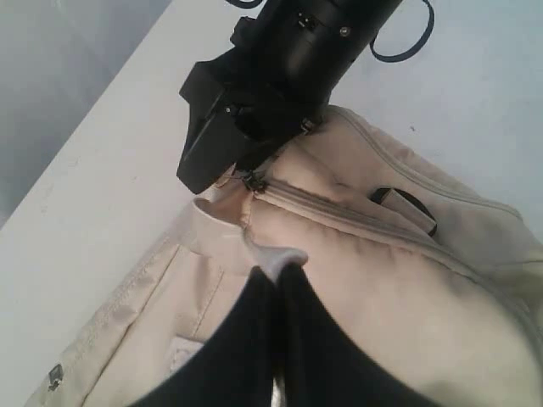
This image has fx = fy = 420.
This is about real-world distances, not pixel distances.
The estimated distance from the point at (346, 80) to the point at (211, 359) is 53 centimeters.
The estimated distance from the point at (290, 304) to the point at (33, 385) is 45 centimeters.
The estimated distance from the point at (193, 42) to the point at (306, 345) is 62 centimeters.
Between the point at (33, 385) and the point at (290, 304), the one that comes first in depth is the point at (290, 304).
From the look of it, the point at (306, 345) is 8 centimeters from the camera.
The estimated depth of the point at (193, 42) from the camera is 63 centimeters.
